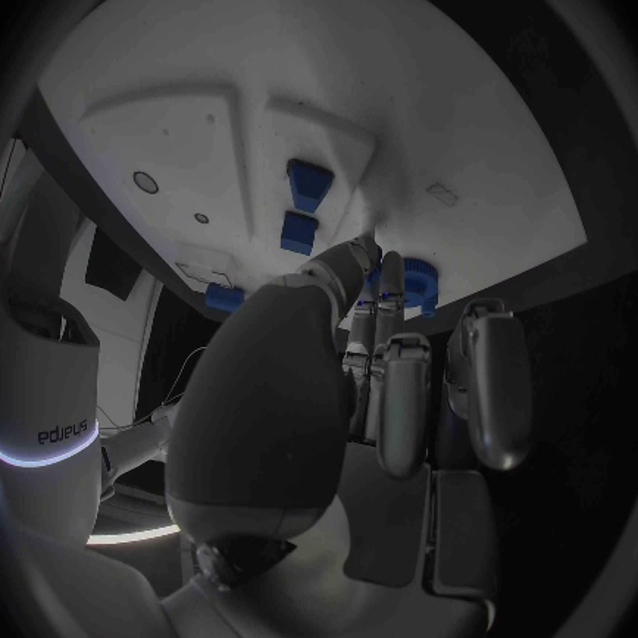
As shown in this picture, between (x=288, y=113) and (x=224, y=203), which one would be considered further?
(x=224, y=203)

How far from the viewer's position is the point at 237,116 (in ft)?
0.24

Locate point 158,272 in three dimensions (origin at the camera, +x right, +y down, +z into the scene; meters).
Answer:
(-0.336, -0.079, 0.338)

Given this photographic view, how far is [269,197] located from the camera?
11.4 cm

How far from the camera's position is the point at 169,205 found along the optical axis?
0.419ft

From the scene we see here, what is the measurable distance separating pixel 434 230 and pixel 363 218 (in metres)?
0.05

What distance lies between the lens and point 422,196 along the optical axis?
3.93 inches

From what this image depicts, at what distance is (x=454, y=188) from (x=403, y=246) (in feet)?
0.19

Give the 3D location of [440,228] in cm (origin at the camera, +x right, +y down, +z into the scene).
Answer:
(8.2, -5.0, 11.7)

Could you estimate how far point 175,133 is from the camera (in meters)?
0.07

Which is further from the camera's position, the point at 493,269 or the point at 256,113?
the point at 493,269

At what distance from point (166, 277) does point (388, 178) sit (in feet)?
1.47

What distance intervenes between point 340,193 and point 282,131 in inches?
1.63

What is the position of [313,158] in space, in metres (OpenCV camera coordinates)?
(-0.003, -0.062, 0.086)

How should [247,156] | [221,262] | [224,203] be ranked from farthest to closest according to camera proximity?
1. [221,262]
2. [224,203]
3. [247,156]

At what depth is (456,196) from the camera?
91 millimetres

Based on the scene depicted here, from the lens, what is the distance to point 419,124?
0.216 ft

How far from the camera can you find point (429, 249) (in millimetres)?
138

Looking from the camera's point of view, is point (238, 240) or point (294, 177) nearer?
point (294, 177)

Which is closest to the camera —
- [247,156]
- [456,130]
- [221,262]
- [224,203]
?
[456,130]

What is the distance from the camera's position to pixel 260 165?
0.339 feet

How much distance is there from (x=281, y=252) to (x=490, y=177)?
0.16 m

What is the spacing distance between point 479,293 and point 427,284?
7.7 centimetres
